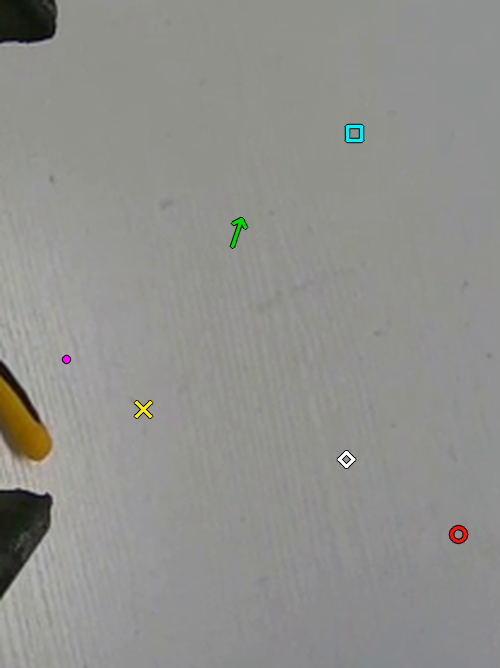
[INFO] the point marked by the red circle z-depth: 18.3 inches.
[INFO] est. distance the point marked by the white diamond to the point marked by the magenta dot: 5.5 inches.
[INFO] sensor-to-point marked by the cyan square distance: 18.2 inches.
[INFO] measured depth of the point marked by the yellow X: 15.4 inches.
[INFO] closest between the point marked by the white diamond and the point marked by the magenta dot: The point marked by the magenta dot.
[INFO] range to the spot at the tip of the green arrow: 16.7 inches.
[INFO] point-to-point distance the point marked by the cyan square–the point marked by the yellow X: 6.9 inches.
